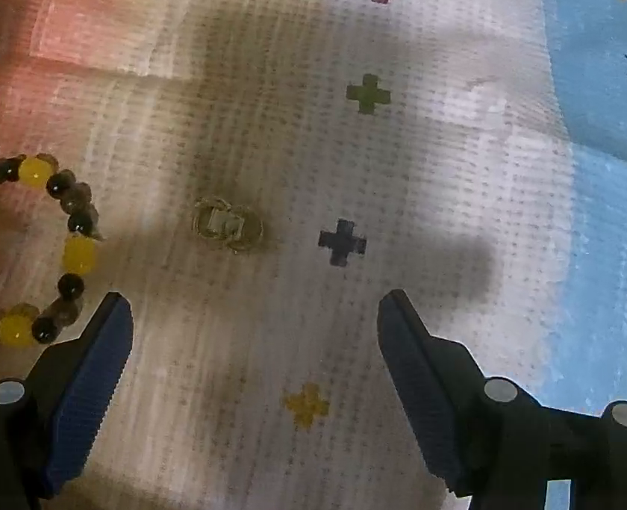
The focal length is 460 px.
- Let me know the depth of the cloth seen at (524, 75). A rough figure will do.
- Around 7 inches.
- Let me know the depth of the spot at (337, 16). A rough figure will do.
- Around 7 inches.
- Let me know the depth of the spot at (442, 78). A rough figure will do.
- Around 7 inches.
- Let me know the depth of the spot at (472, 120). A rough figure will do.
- Around 6 inches.
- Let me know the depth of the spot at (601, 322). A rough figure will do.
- Around 6 inches.
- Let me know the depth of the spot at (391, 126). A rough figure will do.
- Around 6 inches.
